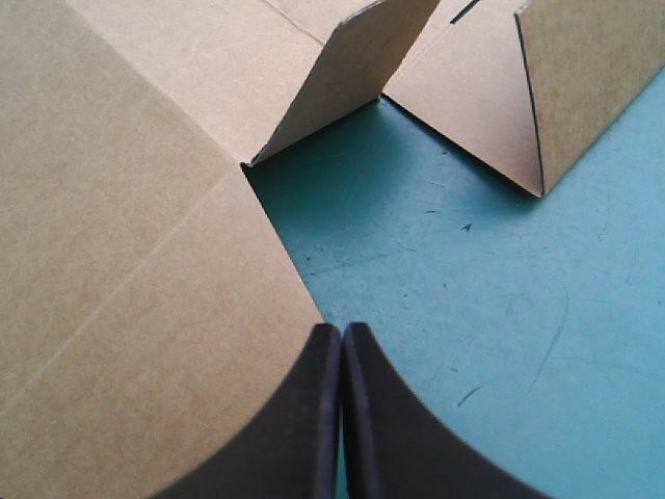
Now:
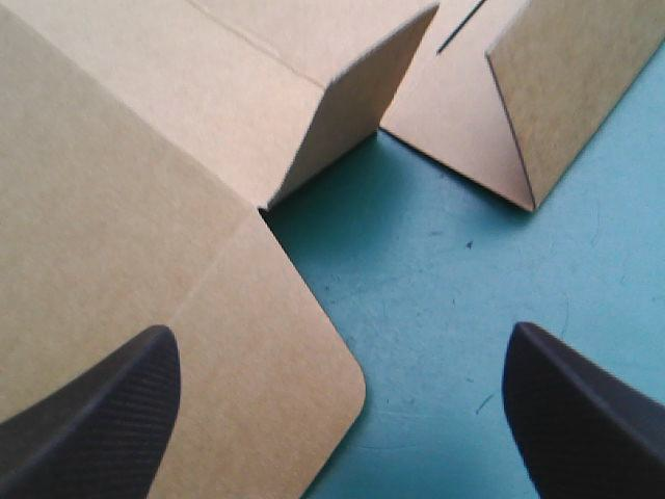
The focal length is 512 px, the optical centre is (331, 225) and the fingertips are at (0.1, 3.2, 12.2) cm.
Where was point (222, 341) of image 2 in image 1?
[185, 304]
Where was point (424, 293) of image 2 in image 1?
[413, 274]
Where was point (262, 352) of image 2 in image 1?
[229, 320]
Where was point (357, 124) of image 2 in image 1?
[359, 85]
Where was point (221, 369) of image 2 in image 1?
[181, 334]
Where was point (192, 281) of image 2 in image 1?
[158, 235]
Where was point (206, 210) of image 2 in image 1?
[182, 160]
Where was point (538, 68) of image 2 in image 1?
[568, 40]
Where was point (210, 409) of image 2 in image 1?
[163, 376]
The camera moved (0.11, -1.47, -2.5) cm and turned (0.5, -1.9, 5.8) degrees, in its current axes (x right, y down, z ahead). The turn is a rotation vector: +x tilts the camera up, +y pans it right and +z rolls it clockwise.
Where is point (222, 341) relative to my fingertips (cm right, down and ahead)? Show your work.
Match in image 1: (185, 304)
Lens distortion: small
With the camera's turn undone = (185, 304) rotated by (-0.5, 1.9, -5.8) degrees = (212, 321)
Parallax in y = 321 − 341 = -20 px
Pixels from centre = 321 − 225 = 96 px
Depth = (focal length × move down − pixels from centre × move ahead) ÷ parallax = (512 × (-1.47) − 96 × (-2.5)) ÷ (-20) = (-752.64 − (-240)) ÷ (-20) = -512.64 ÷ (-20) = 25.6 cm
Right of the camera = (x − centre x) × depth ÷ focal length = (222 − 331) × 25.6 ÷ 512 = -5.5 cm
Down from the camera = (y − centre y) × depth ÷ focal length = (341 − 225) × 25.6 ÷ 512 = 5.8 cm
Offset = (right, down, depth) − fingertips = (-5.5, 5.8, 25.6) − (0.1, 3.2, 12.2) = (-5.6, 2.6, 13.4) cm
Would the fingertips close on that exact spot? no
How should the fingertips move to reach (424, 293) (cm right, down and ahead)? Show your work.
Match in image 1: (413, 274)
Lens distortion: small
With the camera's turn undone = (413, 274) rotated by (-0.5, 1.9, -5.8) degrees = (435, 269)
Parallax in y = 269 − 293 = -24 px
Pixels from centre = 269 − 225 = 44 px
Depth = (focal length × move down − pixels from centre × move ahead) ÷ parallax = (512 × (-1.47) − 44 × (-2.5)) ÷ (-24) = (-752.64 − (-110)) ÷ (-24) = -642.64 ÷ (-24) = 26.8 cm
Right of the camera = (x − centre x) × depth ÷ focal length = (424 − 331) × 26.8 ÷ 512 = 4.9 cm
Down from the camera = (y − centre y) × depth ÷ focal length = (293 − 225) × 26.8 ÷ 512 = 3.6 cm
Offset = (right, down, depth) − fingertips = (4.9, 3.6, 26.8) − (0.1, 3.2, 12.2) = (4.8, 0.4, 14.6) cm
Would the fingertips close on that exact spot? no
